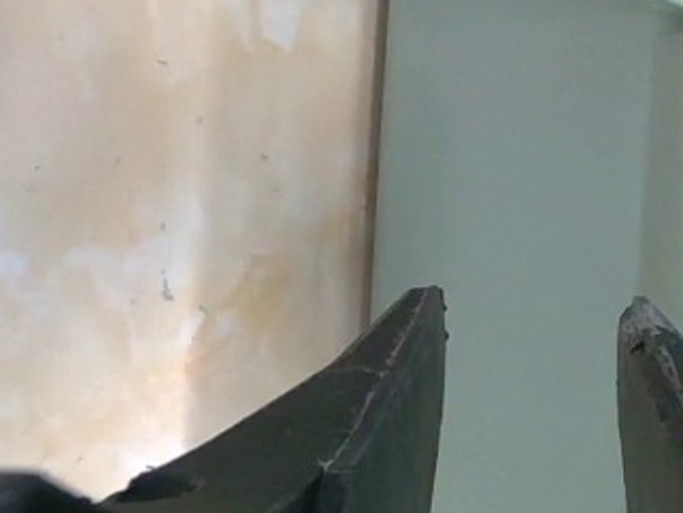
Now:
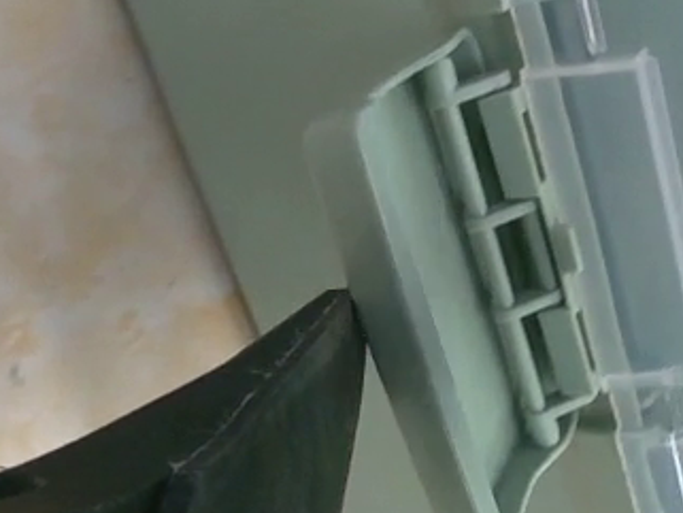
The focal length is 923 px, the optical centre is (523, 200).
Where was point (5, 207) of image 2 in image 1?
out of view
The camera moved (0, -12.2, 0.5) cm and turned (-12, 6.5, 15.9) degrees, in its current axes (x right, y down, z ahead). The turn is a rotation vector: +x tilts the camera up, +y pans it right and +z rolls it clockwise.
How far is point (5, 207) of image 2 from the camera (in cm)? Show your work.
Match in image 1: out of view, so can't triangulate
Depth by eye ~ 19.2 cm
